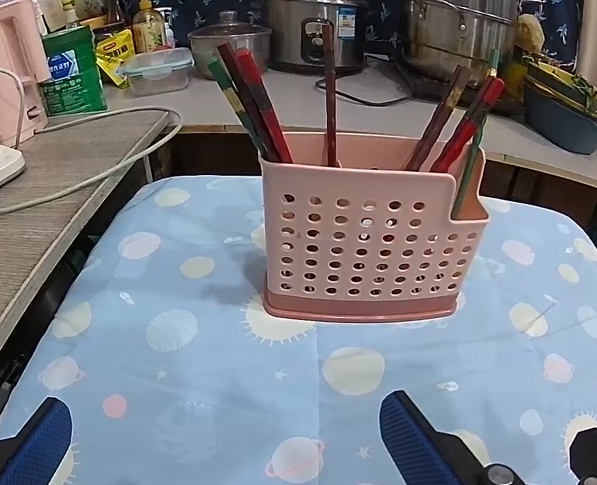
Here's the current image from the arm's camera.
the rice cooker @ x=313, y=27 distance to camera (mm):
761
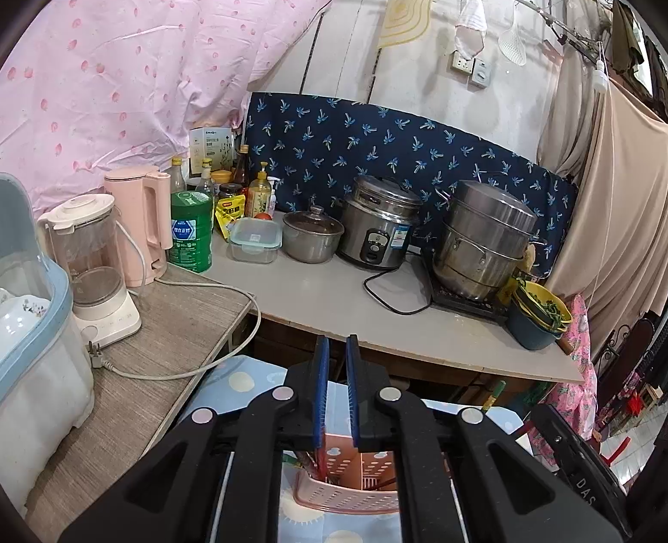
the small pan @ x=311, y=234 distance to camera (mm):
744
